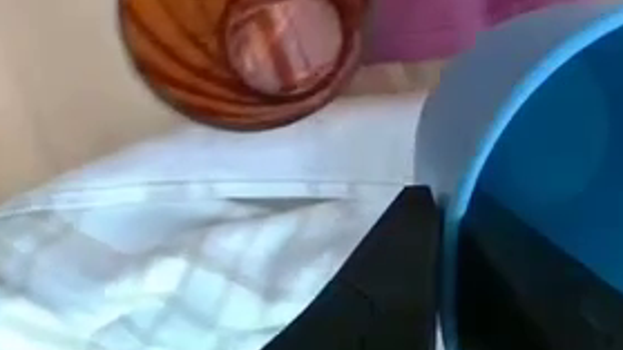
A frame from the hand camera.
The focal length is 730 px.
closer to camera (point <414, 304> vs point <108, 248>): point <414, 304>
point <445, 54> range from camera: 35.1 centimetres
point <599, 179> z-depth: 16.4 centimetres
